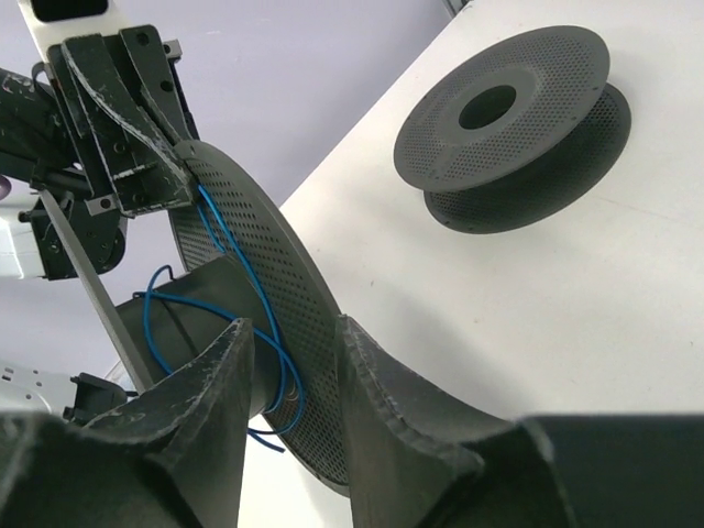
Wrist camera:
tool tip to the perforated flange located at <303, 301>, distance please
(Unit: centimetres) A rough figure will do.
5 cm

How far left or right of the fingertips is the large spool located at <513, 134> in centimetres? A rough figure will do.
18 cm to the right

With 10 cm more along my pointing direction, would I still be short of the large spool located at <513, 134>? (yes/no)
yes

